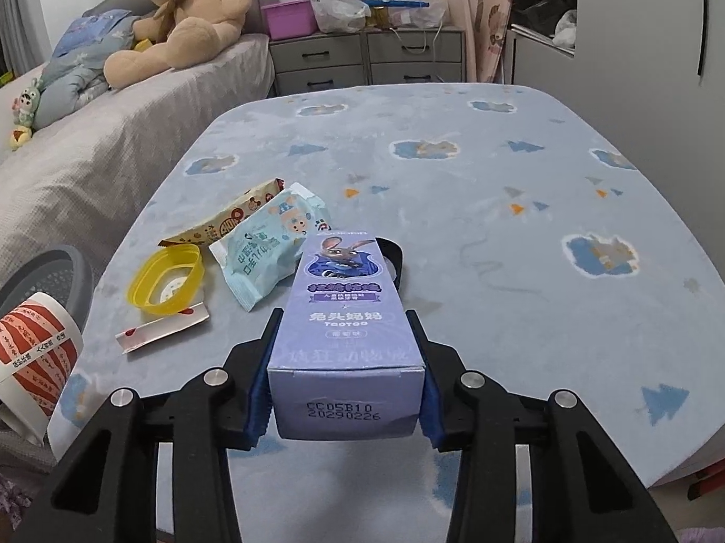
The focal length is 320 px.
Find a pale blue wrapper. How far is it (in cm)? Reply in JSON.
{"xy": [265, 253], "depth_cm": 24.0}
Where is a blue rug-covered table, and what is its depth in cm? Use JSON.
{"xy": [502, 179], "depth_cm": 32.2}
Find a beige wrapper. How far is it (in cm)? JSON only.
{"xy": [234, 221], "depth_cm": 27.2}
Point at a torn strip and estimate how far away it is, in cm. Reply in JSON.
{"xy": [163, 329], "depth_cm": 21.5}
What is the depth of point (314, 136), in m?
0.446
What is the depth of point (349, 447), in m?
0.156
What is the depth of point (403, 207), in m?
0.306
